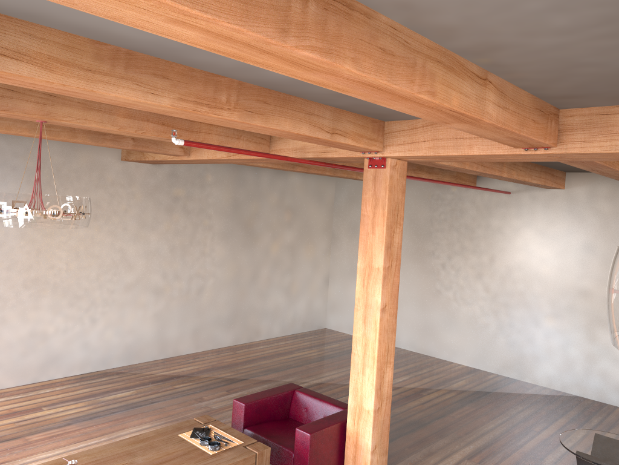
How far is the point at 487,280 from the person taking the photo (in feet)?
30.0

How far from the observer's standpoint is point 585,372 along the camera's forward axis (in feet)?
26.5

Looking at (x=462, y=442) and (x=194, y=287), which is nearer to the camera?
(x=462, y=442)

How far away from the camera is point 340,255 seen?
11357mm

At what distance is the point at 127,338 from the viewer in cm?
813

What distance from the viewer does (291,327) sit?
1077cm

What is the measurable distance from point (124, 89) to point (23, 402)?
5261 millimetres

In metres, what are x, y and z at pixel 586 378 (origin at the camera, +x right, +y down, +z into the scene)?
(4.16, 2.56, 8.06)

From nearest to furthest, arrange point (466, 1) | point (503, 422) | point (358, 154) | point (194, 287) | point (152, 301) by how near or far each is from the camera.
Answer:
1. point (466, 1)
2. point (358, 154)
3. point (503, 422)
4. point (152, 301)
5. point (194, 287)

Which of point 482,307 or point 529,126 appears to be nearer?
point 529,126

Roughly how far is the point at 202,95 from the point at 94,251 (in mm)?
5178

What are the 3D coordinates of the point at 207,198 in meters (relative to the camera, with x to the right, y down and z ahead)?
(-1.73, -0.15, 9.09)

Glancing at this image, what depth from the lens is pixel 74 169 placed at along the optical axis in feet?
24.3

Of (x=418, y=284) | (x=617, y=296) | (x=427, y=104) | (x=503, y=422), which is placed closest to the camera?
(x=617, y=296)

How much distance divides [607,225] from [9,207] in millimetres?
7758

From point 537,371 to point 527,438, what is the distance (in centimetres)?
237

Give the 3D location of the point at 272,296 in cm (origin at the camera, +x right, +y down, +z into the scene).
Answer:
(-72, 171, 1032)

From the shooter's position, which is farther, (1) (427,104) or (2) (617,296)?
(1) (427,104)

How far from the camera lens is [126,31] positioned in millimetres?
2597

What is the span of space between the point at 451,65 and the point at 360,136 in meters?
1.92

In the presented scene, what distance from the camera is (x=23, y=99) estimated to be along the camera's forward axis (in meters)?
3.91

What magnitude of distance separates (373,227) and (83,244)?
15.2ft

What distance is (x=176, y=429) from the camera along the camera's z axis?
474 centimetres
